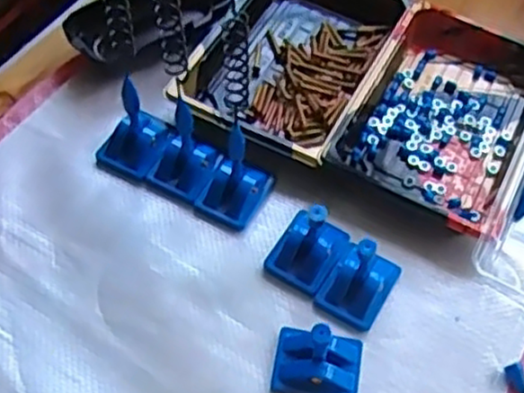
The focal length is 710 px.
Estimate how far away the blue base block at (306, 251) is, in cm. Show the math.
Opposite edges: (324, 207), (274, 278)
True span: about 4.7 cm
Span in the image = sqrt((324 - 274)^2 + (278 - 207)^2) = 87 px
Depth = focal length * true span / span in the image = 710 * 4.7 / 87 = 38.4 cm
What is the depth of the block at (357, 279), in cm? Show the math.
Opposite edges: (375, 242), (331, 315)
True span: about 4.5 cm
Span in the image = sqrt((375 - 331)^2 + (315 - 242)^2) = 85 px
Depth = focal length * true span / span in the image = 710 * 4.5 / 85 = 37.6 cm
